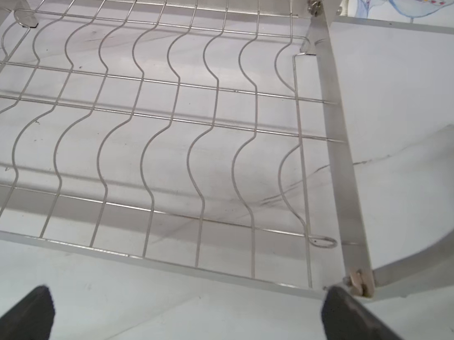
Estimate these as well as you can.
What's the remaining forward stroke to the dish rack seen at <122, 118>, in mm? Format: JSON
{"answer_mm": 201}
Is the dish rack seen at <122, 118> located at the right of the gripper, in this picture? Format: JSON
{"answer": false}
